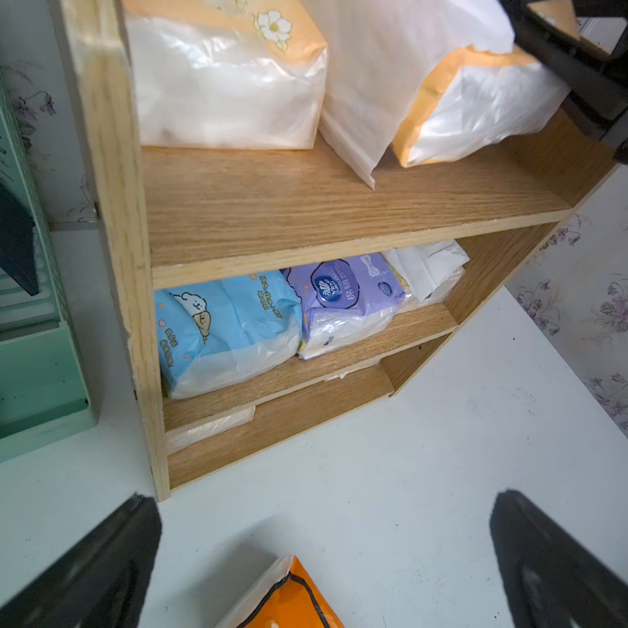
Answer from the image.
Q1. Could you say whether the light blue pack at pixel 227,323 or the purple-and-white pack at pixel 349,291 is closer to the end effector tips?
A. the purple-and-white pack B. the light blue pack
A1. B

